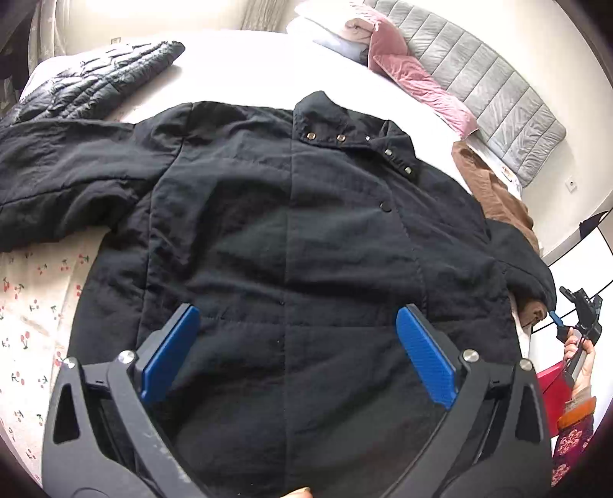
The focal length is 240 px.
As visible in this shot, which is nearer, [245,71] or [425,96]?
[245,71]

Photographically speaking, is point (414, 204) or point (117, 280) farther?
point (414, 204)

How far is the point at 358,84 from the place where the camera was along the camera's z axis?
2.408 ft

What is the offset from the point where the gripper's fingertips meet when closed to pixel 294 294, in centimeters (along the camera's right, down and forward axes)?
(-0.2, 1.0, 6.5)

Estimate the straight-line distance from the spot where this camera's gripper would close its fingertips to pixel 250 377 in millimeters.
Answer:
72

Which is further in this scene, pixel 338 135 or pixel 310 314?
pixel 338 135

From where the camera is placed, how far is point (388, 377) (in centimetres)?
17.0

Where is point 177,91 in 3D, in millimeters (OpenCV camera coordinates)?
(-247, -308, 369)

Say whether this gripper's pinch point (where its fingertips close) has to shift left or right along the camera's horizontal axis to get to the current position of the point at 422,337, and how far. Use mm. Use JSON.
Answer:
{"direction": "right", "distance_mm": 53}

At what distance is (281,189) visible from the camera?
0.243 m

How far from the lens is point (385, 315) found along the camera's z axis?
8.23 inches

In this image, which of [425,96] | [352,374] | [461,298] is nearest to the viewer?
[352,374]

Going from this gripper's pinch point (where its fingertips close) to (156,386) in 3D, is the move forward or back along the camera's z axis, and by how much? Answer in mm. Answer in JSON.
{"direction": "back", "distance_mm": 69}

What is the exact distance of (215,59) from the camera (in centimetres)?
52.7

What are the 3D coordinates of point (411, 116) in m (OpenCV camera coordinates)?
(0.430, -0.473, 0.727)

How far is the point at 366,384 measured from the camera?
0.164 m

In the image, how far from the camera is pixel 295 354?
16.9 centimetres

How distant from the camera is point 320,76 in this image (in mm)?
648

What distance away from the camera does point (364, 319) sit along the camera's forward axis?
20.2cm

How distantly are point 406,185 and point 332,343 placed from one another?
0.293m

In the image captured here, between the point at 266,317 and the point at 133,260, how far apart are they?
0.381 feet

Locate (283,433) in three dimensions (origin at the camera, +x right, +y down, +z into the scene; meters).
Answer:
(-0.010, 0.136, 0.128)

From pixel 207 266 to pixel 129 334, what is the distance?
0.085m

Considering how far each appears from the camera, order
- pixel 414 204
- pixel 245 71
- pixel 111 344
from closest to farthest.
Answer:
1. pixel 111 344
2. pixel 414 204
3. pixel 245 71

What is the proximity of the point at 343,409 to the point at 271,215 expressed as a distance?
18.3 cm

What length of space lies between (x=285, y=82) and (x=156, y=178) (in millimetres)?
511

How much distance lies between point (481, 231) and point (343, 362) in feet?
1.235
